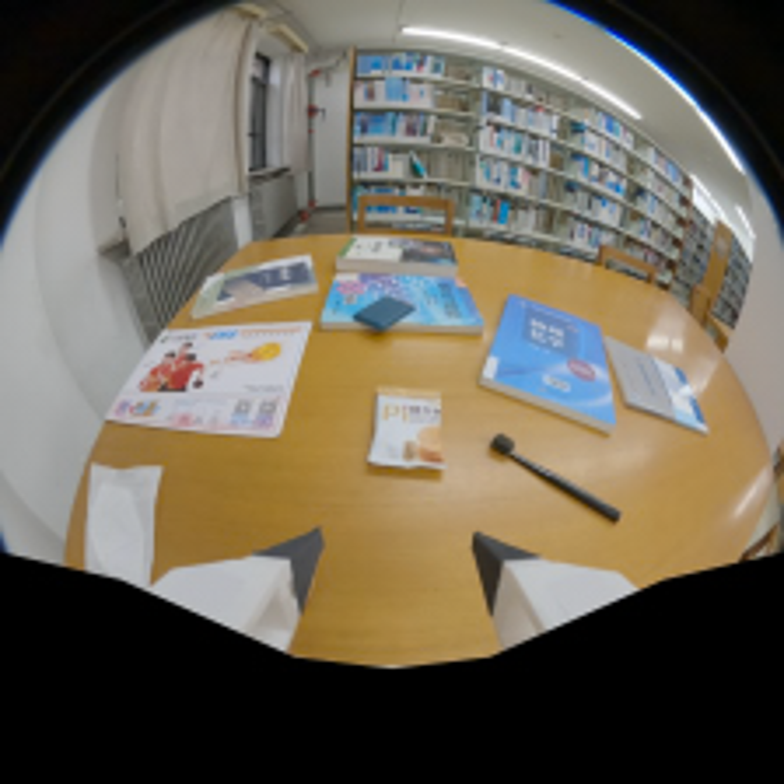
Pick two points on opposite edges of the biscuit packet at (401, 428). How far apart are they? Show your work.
Actual size: about 6.7 cm
Edges: (376, 428), (439, 428)
Apparent size = 439 - 376 = 63 px
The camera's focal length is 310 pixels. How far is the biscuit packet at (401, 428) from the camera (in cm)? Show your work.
Depth = focal length * actual size / apparent size = 310 * 6.7 / 63 = 33.0 cm
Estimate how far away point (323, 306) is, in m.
0.490
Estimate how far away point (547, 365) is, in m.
0.408
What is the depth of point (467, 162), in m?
1.878
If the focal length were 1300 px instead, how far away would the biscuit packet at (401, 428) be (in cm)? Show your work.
Depth = focal length * actual size / apparent size = 1300 * 6.7 / 63 = 138.3 cm
